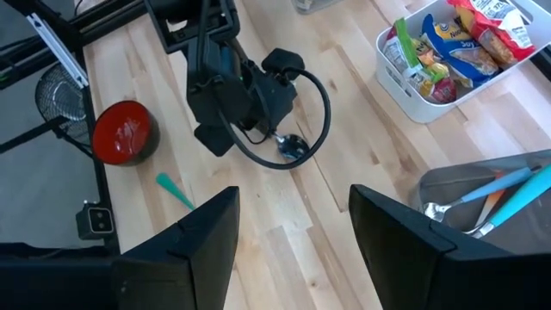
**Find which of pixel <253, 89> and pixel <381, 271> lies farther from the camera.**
pixel <253, 89>

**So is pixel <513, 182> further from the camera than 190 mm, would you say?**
yes

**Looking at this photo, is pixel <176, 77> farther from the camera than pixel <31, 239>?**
no

